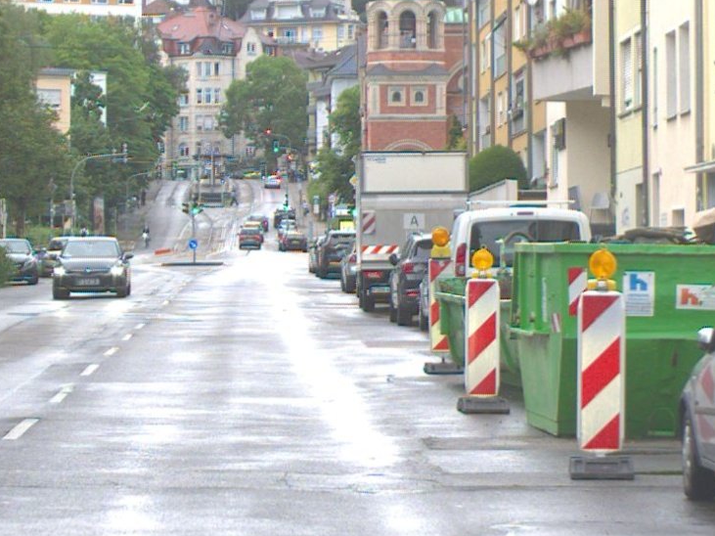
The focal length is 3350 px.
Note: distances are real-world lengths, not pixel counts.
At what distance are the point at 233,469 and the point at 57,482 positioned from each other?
56.5 inches

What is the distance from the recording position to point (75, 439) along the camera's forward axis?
2349cm

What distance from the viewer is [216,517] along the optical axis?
58.6 feet

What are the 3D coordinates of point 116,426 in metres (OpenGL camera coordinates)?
(-1.79, -1.18, -24.97)

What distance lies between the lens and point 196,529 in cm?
1715

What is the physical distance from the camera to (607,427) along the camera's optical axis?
2141cm

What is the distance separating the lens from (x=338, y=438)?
24067 mm

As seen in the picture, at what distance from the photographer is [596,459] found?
70.5 feet

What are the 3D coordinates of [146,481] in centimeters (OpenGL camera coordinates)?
(-126, -127, -2000)

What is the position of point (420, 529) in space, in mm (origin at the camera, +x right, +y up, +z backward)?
(327, -1356, -17509)

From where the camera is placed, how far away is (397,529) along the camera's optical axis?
57.3 feet

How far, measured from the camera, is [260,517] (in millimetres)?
17984

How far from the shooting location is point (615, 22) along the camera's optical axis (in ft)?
237
